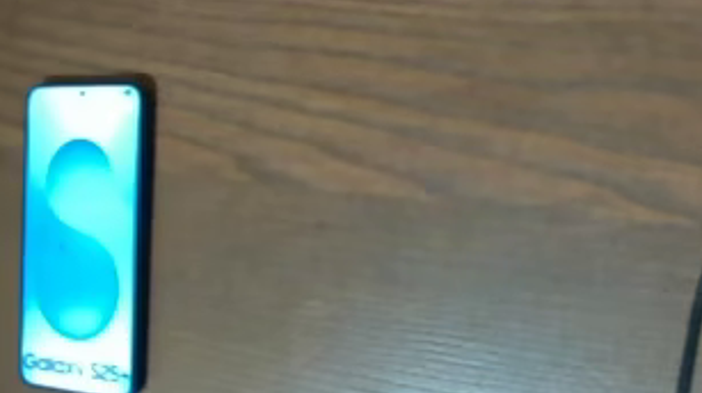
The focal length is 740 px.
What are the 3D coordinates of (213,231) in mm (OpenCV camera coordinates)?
(-65, 18, 368)

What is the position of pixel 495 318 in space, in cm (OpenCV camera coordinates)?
(6.2, 5.2, 31.1)

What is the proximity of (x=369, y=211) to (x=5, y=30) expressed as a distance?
0.233 meters

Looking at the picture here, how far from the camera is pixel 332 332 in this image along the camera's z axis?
0.340 m

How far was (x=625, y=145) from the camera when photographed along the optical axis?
29.5cm

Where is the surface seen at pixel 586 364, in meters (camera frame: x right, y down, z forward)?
(0.098, 0.069, 0.295)

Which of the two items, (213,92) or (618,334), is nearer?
(618,334)

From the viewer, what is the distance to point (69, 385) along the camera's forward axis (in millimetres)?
388

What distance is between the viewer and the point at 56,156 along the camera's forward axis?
39.8 cm

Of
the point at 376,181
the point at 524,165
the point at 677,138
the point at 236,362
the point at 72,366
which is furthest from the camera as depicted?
the point at 72,366

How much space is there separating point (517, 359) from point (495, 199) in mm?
69

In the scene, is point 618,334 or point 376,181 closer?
point 618,334

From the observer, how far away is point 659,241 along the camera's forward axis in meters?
0.287

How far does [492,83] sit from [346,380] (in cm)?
14.8

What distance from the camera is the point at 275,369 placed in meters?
0.350

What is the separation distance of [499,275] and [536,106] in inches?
2.87

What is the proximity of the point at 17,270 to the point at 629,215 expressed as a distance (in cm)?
31.8

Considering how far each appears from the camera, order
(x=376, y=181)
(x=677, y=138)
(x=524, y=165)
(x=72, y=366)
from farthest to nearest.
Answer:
(x=72, y=366), (x=376, y=181), (x=524, y=165), (x=677, y=138)

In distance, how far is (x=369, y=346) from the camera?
0.333 m

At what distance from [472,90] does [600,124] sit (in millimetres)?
56

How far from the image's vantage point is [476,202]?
318 millimetres

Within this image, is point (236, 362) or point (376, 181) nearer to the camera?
point (376, 181)

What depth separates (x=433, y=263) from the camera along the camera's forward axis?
32.3 centimetres
